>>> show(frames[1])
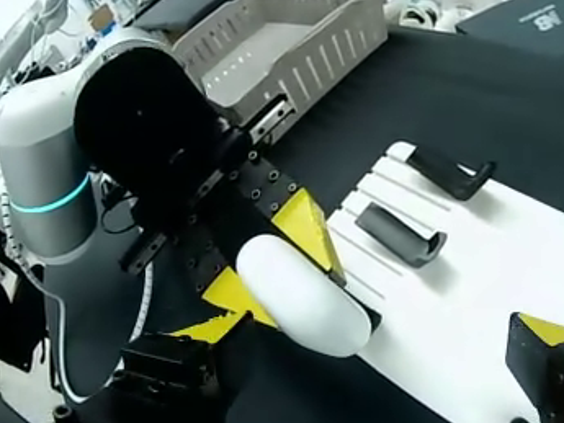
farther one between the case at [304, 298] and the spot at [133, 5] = spot at [133, 5]
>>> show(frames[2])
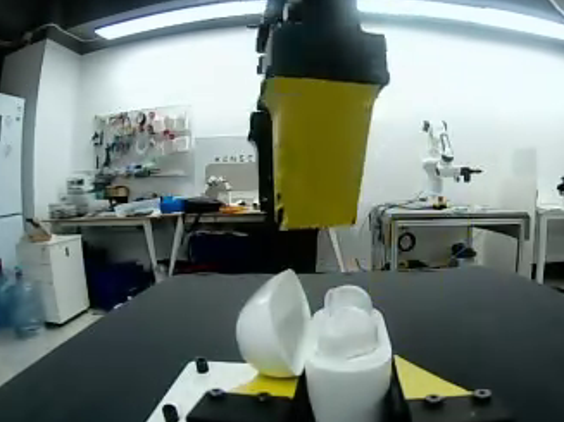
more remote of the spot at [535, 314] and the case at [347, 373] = spot at [535, 314]
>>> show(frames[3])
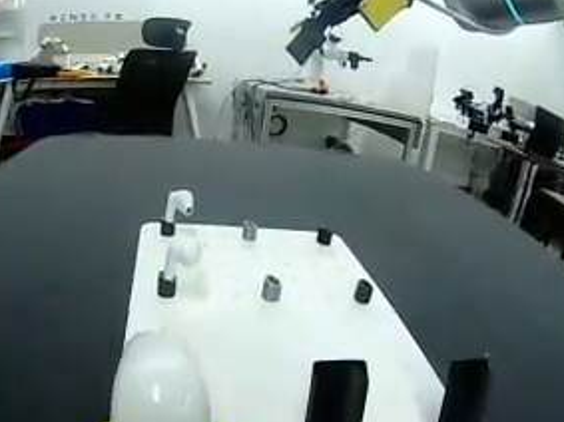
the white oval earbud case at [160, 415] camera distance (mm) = 82
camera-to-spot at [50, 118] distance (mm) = 2156
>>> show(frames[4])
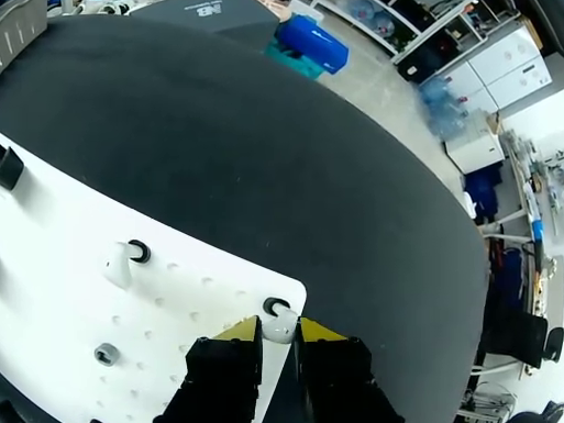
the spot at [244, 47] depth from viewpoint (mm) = 191
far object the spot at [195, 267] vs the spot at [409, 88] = spot at [409, 88]
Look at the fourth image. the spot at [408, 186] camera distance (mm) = 226
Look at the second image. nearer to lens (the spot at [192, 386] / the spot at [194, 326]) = spot at [192, 386]
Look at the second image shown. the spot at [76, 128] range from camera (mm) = 3464
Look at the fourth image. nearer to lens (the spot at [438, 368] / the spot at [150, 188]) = spot at [150, 188]
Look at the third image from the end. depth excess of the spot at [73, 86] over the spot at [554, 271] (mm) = 566
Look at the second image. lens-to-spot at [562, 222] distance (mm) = 2724
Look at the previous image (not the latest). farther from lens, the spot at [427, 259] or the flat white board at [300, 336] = spot at [427, 259]
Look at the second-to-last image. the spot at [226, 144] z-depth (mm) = 662
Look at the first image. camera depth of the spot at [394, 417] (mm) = 183
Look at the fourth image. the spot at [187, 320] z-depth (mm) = 105
